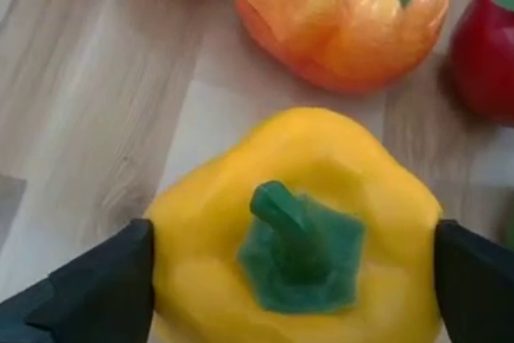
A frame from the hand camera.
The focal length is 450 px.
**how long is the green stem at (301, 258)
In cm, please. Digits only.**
2.3

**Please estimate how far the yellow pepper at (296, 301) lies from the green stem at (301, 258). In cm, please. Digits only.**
0.9

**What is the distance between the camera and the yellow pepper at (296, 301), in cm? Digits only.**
9.1

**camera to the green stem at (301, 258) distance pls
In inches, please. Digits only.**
3.5

